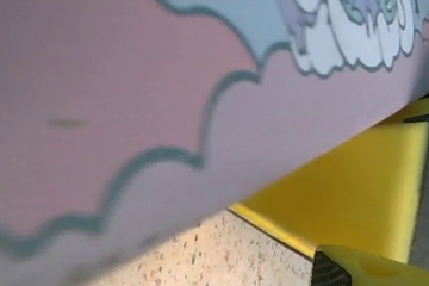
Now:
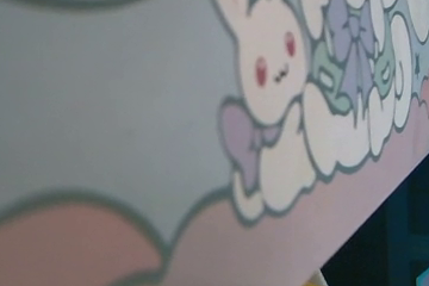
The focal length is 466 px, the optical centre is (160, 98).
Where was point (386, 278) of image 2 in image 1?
out of view
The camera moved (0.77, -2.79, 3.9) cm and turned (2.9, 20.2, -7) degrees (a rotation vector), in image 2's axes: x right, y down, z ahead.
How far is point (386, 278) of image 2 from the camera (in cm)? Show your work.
Match in image 1: out of view, so can't triangulate
Estimated depth ≈ 56.3 cm
